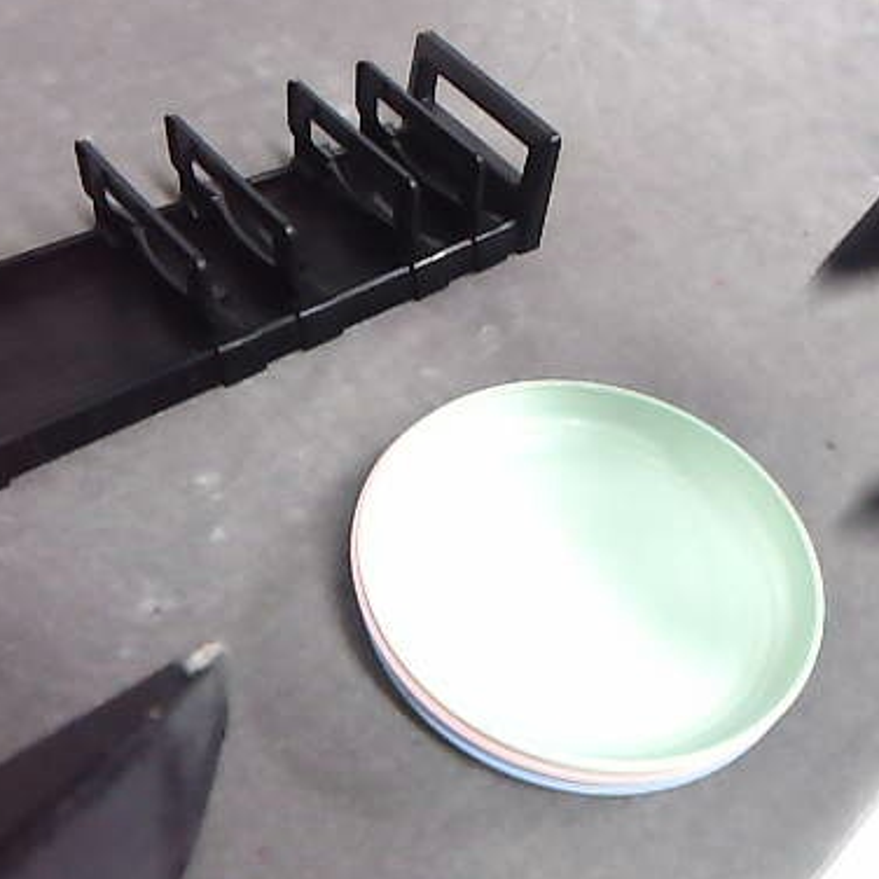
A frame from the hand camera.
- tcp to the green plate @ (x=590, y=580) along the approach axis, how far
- 329 mm
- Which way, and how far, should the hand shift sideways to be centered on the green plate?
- 4 mm right
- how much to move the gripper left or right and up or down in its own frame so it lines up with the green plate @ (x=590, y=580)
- 4 mm right, 172 mm down
